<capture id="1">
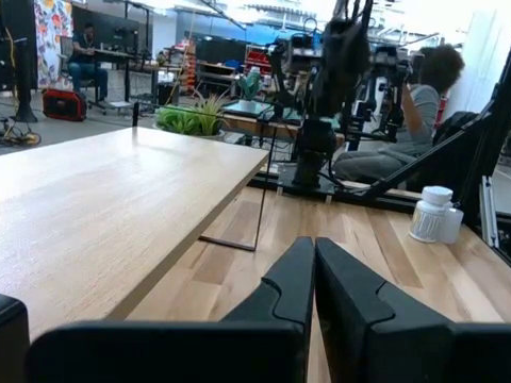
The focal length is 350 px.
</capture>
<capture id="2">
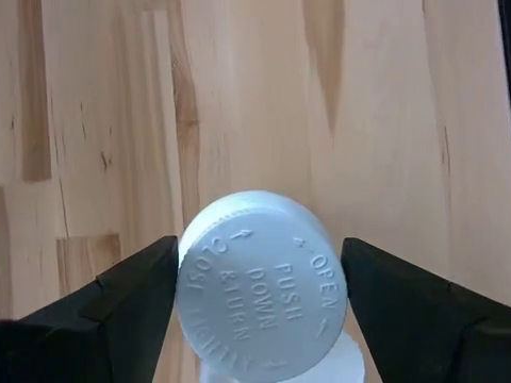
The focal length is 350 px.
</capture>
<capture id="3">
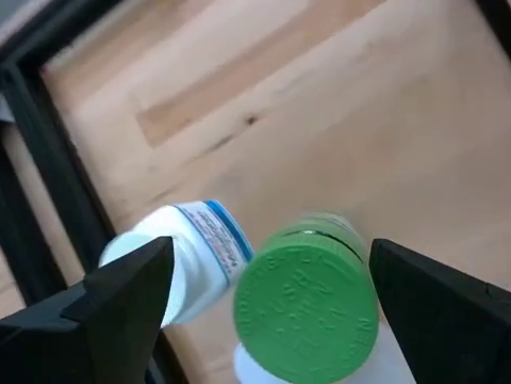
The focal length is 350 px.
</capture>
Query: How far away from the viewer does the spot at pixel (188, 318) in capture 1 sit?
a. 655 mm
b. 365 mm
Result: b.
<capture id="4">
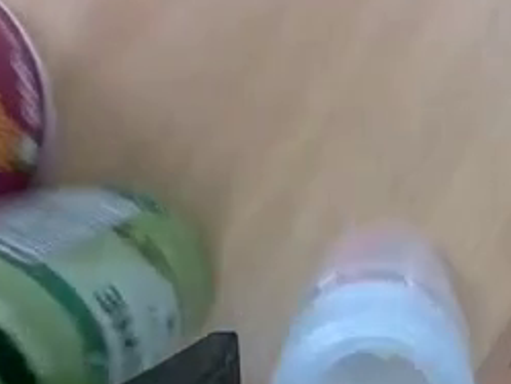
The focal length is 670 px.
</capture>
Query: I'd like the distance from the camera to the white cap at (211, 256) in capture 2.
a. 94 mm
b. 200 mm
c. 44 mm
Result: a.
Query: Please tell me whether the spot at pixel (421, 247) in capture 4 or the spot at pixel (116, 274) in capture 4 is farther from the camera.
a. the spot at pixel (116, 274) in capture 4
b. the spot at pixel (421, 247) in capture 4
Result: b.
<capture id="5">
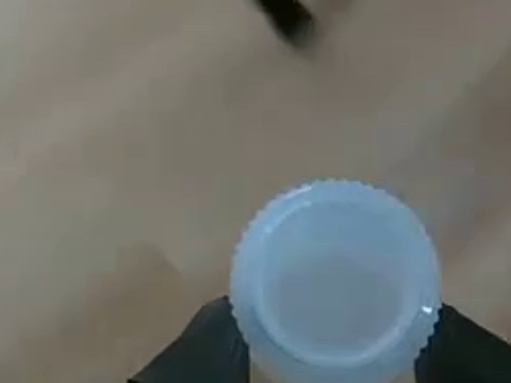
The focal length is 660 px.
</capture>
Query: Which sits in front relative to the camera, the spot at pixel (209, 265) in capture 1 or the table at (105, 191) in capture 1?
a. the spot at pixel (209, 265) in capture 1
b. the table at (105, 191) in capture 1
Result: b.
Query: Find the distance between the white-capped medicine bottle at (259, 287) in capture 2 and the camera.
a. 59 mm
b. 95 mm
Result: b.
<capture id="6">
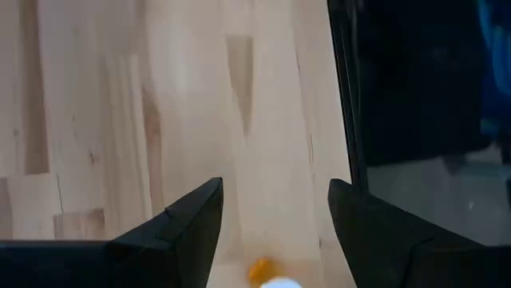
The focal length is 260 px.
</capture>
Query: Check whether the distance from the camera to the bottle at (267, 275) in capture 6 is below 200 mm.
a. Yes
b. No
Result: b.
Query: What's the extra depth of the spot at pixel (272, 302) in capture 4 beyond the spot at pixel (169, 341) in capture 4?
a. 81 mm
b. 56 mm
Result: b.
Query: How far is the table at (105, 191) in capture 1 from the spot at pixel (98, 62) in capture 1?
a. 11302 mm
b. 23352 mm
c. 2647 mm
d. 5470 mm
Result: d.
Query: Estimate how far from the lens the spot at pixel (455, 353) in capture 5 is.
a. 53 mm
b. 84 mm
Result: b.
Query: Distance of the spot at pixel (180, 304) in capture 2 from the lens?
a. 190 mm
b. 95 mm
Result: b.
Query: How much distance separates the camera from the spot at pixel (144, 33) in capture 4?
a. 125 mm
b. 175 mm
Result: b.
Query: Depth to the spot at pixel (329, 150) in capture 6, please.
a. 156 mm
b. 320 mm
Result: b.
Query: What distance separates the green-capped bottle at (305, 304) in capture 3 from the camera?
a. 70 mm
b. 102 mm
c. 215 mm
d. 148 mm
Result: b.
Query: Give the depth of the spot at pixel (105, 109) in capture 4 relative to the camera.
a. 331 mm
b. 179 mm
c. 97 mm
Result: b.
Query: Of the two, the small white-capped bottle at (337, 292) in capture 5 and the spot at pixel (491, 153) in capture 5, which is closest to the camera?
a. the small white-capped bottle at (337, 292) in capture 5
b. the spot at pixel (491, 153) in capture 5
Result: a.
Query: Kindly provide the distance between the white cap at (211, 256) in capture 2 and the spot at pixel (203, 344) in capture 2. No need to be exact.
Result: 26 mm
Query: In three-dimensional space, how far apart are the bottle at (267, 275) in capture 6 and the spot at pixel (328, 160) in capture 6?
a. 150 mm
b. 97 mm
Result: a.
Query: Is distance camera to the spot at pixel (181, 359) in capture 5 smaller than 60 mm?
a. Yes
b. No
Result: b.
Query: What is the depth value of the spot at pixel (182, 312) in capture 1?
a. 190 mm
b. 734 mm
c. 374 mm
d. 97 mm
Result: c.
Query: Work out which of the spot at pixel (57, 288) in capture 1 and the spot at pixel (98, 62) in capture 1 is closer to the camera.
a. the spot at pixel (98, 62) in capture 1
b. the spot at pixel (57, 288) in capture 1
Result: b.
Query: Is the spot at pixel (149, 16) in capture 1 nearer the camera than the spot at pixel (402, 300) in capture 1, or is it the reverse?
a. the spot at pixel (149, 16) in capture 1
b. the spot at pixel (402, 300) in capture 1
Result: b.
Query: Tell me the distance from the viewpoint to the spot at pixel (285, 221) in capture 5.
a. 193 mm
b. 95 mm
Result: b.
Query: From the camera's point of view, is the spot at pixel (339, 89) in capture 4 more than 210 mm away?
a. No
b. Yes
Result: a.
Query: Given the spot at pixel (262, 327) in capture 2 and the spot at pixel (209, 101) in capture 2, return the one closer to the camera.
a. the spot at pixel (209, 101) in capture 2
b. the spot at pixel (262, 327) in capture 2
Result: b.
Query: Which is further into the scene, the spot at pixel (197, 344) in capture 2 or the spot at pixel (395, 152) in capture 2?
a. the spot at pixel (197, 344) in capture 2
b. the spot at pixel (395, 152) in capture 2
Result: b.
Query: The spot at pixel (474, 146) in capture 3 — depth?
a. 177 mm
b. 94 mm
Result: a.
